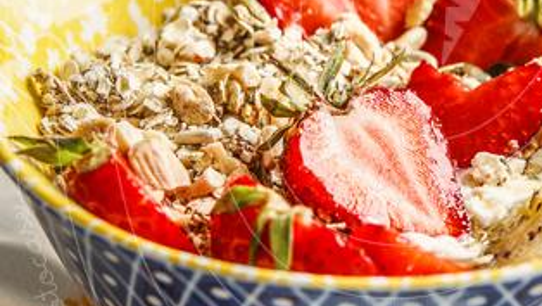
Depth estimate for the red strawberry at (x=377, y=165), please. [cm] A rough figure will do.
50
how far away is the surface at (x=534, y=6) from the surface at (x=76, y=111)
[cm] A rough figure will do.
10
I'm wondering how far the surface at (x=25, y=31) is from the red strawberry at (x=377, y=165). [cm] A rough figure will do.
8
